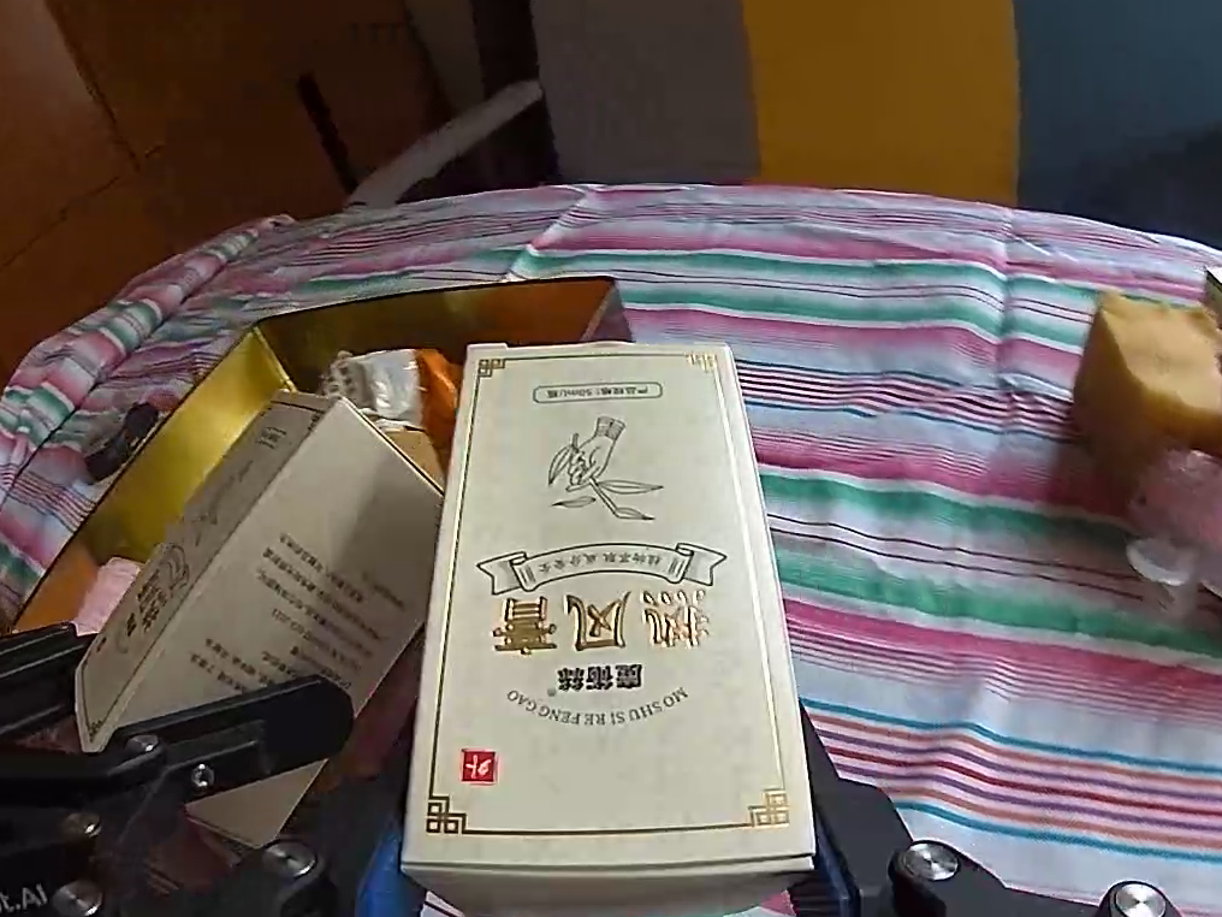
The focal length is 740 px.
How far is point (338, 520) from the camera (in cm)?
16.1
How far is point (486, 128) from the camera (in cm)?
99.6
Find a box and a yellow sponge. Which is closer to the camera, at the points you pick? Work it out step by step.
Box: pixel (610, 755), depth ≈ 9.2 cm
Yellow sponge: pixel (1151, 390), depth ≈ 21.3 cm
Comparison: 9.2 < 21.3
Closer: box
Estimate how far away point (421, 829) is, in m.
0.09
